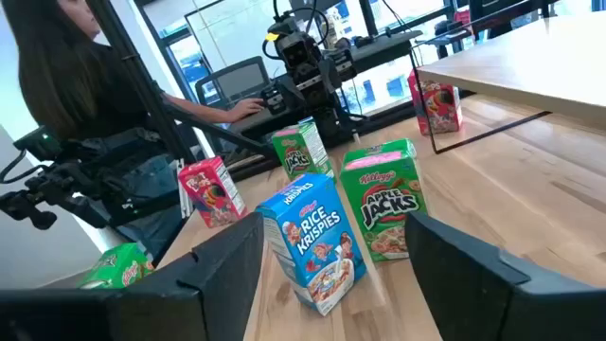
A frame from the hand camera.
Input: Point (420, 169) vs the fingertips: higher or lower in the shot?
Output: Higher
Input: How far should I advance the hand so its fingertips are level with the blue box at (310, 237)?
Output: 6.0 inches
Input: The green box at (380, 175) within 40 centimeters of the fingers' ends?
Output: Yep
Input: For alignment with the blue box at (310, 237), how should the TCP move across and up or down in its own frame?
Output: 0.4 inches left and 4.0 inches down
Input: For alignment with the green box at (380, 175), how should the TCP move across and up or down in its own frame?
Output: 2.3 inches right and 2.0 inches down
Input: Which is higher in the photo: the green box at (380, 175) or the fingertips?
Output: The green box at (380, 175)
